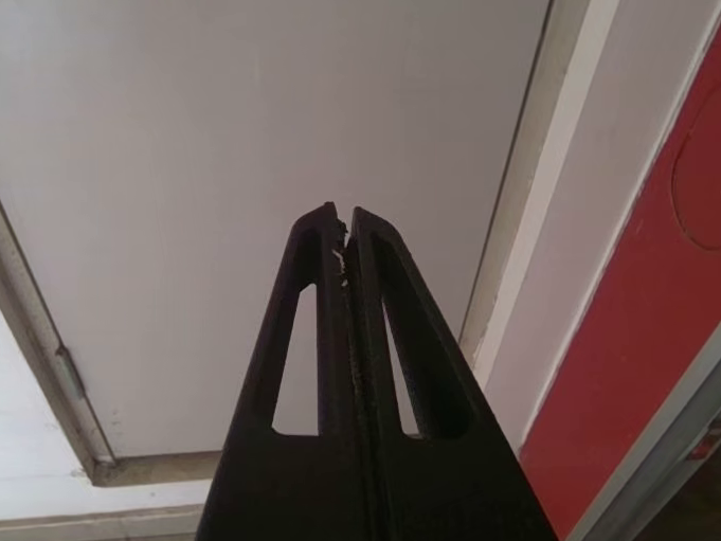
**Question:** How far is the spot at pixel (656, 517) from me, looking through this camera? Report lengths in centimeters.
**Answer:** 86.7 centimeters

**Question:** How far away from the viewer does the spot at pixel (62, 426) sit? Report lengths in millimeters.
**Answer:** 952 millimeters

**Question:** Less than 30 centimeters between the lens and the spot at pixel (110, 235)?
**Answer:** no

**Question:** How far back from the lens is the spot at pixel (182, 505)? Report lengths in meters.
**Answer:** 1.151 meters

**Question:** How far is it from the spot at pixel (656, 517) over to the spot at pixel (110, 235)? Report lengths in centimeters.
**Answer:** 71.9 centimeters

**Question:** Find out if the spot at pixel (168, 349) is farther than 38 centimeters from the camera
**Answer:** yes

